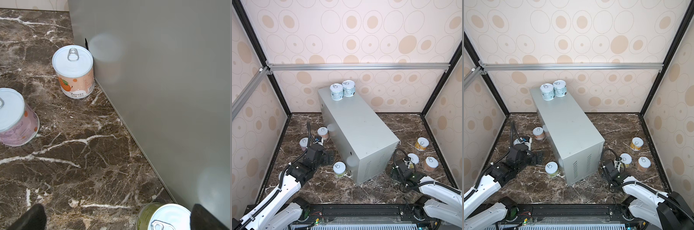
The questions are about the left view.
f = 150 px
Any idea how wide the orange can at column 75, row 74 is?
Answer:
6.7cm
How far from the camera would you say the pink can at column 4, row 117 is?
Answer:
22.4cm
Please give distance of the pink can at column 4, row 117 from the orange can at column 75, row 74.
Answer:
13.0cm
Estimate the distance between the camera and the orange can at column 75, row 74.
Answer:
26.6cm
